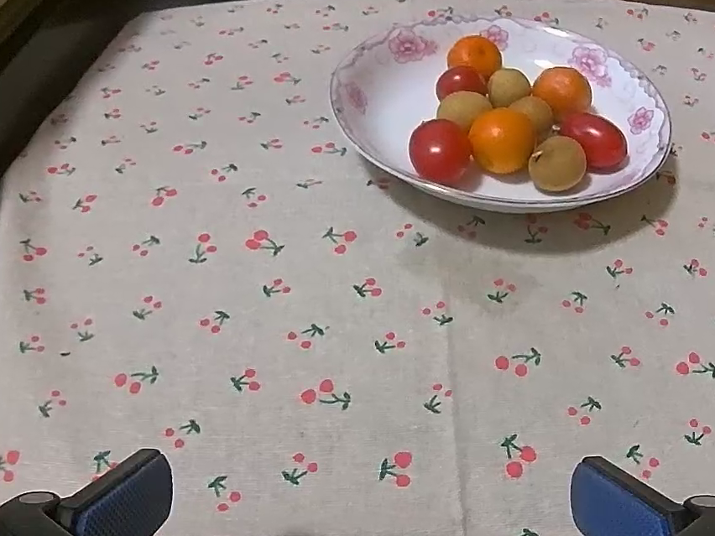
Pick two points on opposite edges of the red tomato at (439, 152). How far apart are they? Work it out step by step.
Physical size ≈ 3.0 cm
Endpoints: (409, 152), (471, 152)
Size in pixels = 471 - 409 = 62 px
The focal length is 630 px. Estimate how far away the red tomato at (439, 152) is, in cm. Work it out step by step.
Distance from the camera = focal length × physical size / size in pixels = 630 × 3.0 / 62 = 30.5 cm
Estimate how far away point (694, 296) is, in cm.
27.2
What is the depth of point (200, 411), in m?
0.24
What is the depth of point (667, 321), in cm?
26.5
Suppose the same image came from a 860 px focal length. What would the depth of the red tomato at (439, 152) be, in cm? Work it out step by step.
Distance from the camera = focal length × physical size / size in pixels = 860 × 3.0 / 62 = 41.6 cm
